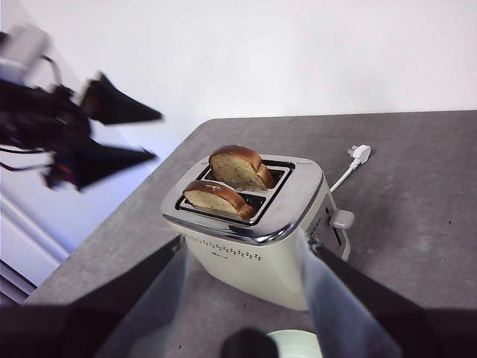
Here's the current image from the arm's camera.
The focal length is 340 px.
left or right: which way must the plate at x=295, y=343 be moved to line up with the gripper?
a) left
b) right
a)
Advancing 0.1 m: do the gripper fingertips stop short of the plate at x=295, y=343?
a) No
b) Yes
b)
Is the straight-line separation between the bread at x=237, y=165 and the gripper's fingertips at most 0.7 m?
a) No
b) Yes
b)
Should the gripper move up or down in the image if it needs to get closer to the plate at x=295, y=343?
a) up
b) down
b)
